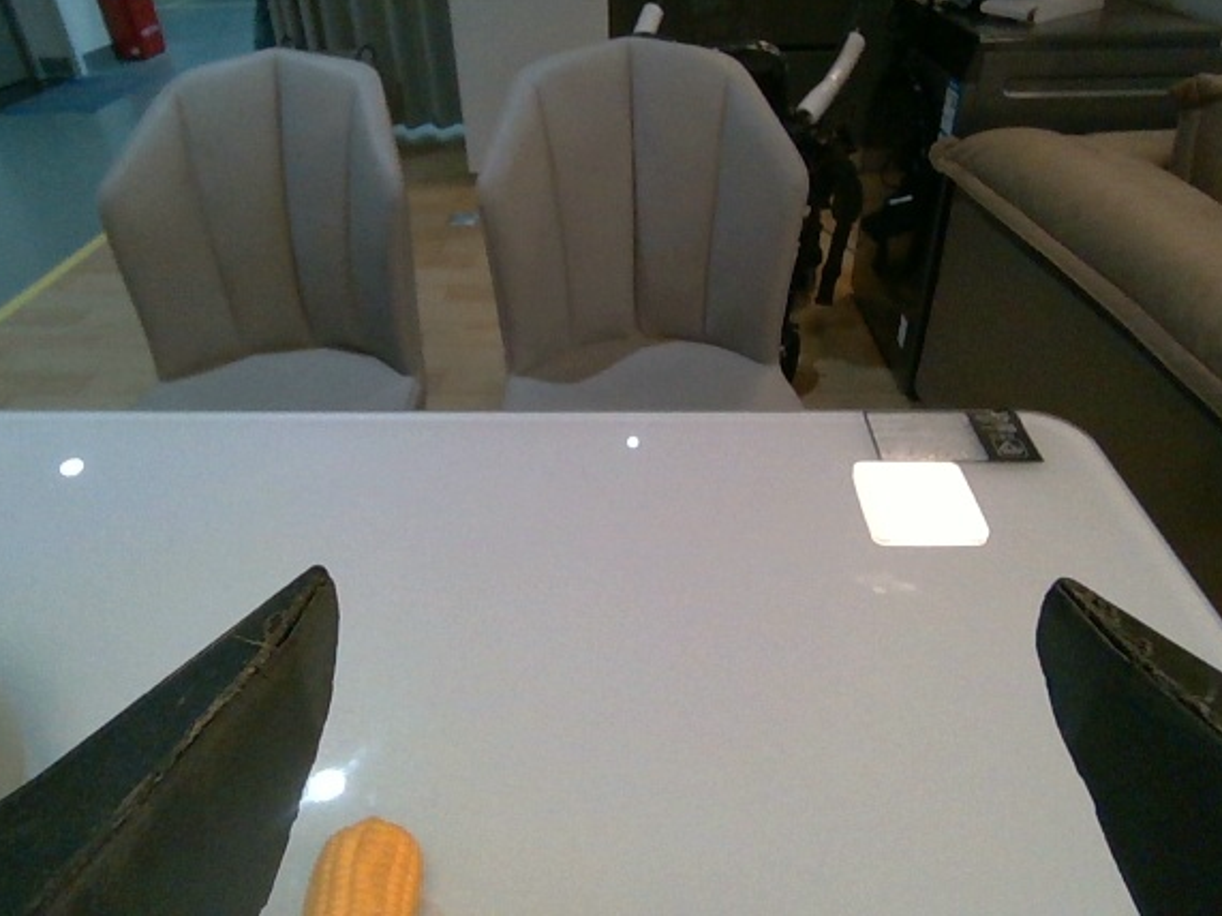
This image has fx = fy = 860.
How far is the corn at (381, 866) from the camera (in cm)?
36.7
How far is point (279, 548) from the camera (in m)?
0.641
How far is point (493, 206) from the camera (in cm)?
110.4
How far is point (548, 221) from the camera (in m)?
1.156
